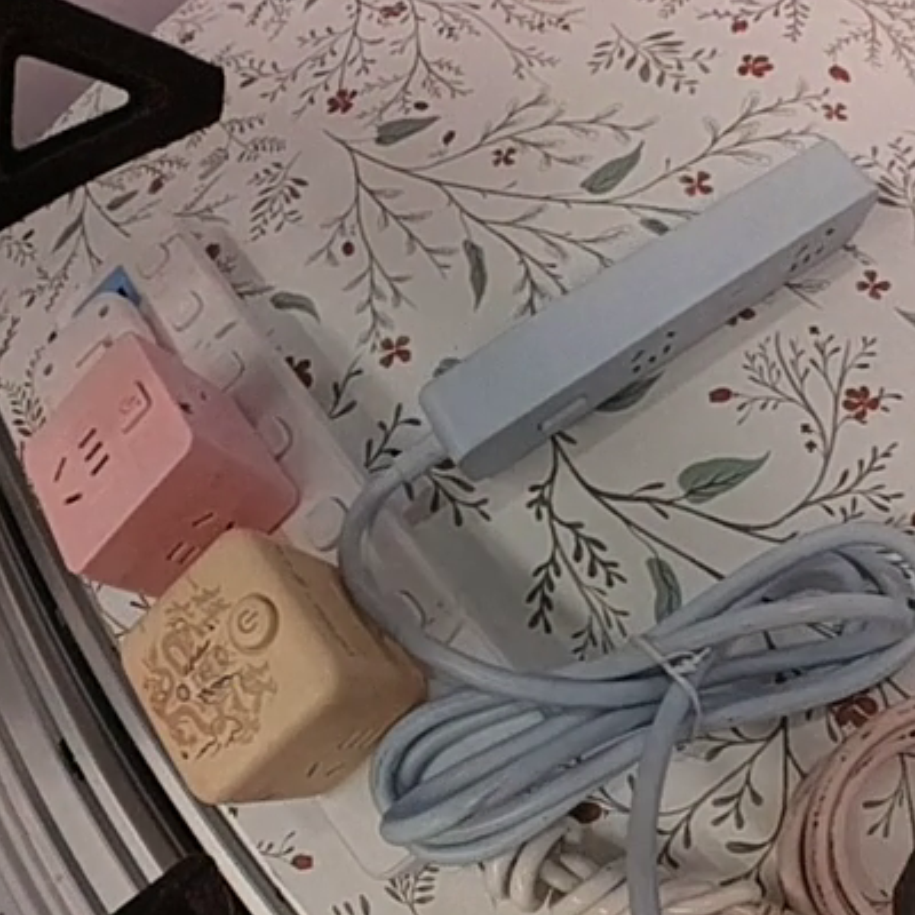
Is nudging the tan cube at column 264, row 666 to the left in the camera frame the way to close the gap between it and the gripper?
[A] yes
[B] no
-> B
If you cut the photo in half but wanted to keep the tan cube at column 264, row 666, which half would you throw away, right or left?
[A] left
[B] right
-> B
